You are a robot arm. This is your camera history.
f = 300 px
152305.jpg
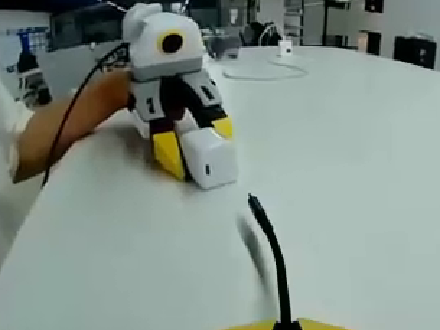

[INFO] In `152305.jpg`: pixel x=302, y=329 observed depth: 3.8 inches
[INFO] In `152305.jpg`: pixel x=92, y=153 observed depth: 13.8 inches
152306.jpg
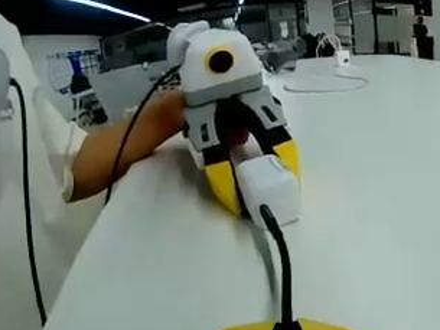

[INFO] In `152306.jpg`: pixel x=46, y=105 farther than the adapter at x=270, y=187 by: 7.5 inches
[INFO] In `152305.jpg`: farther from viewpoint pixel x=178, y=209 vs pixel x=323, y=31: pixel x=323, y=31
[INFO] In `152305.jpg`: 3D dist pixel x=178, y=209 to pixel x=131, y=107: 6.2 inches
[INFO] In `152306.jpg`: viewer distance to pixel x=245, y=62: 10.4 inches
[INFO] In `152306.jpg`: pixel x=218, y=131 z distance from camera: 10.8 inches
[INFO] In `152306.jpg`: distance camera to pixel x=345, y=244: 6.9 inches
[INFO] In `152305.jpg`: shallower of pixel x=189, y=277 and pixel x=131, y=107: pixel x=189, y=277
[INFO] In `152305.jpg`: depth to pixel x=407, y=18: 94.3 inches
